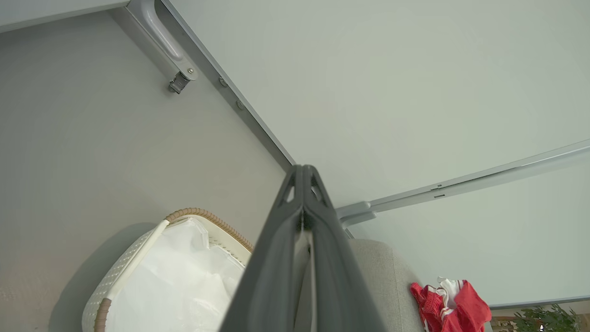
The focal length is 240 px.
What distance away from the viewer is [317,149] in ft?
2.695

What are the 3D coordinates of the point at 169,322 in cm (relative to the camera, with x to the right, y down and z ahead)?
(-21.6, 27.0, 39.5)

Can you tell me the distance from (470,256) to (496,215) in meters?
0.291

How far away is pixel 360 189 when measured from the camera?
90.8 centimetres

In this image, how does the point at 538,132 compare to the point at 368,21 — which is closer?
the point at 368,21

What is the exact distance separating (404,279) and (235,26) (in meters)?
0.824

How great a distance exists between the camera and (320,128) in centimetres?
76.5

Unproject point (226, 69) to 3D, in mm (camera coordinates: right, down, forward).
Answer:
(-208, -295, 695)

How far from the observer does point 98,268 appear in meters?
0.388

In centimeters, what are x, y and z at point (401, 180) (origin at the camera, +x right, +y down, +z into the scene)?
(38.6, 5.1, 84.2)

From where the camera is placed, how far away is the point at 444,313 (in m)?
0.543

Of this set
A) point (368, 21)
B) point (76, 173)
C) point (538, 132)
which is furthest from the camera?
point (538, 132)

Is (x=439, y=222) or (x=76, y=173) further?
(x=439, y=222)

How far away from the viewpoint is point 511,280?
1089 mm

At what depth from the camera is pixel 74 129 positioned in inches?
16.47

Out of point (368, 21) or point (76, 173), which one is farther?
point (368, 21)

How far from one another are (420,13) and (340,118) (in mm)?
329

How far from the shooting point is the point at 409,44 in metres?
0.559

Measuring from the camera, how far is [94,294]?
33.4 cm

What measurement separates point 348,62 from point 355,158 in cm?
32.9

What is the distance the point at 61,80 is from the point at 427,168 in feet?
3.256

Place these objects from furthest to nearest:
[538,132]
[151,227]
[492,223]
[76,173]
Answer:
1. [492,223]
2. [538,132]
3. [151,227]
4. [76,173]

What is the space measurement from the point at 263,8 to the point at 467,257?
4.212 ft
